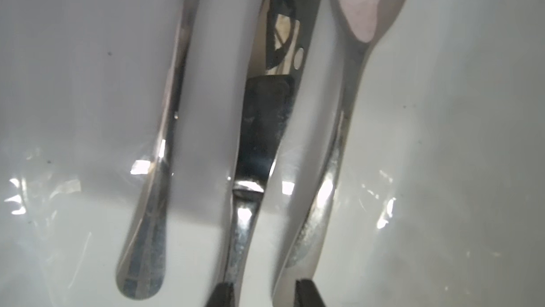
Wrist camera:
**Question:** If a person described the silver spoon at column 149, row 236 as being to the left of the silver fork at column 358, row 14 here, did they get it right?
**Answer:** yes

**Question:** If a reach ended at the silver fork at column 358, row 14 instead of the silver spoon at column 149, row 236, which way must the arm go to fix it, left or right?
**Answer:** left

